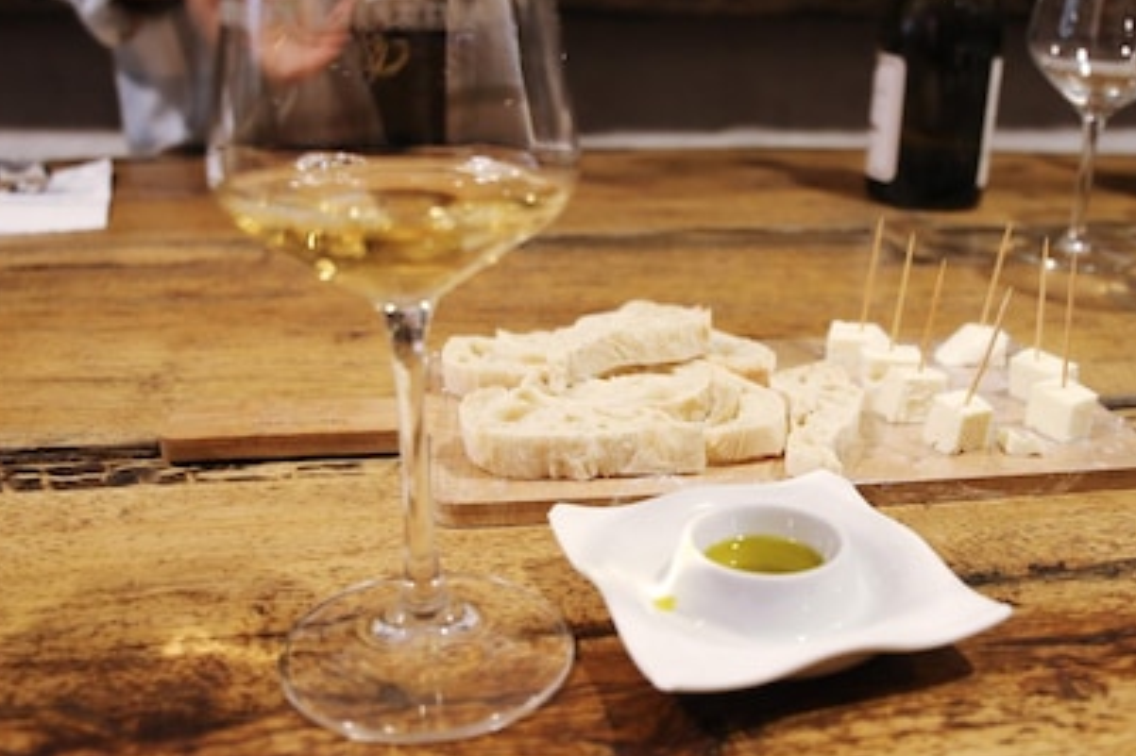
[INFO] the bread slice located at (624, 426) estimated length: 5 inches.
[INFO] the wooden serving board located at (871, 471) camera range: 23 inches.
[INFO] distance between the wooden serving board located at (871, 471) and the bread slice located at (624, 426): 4 inches.
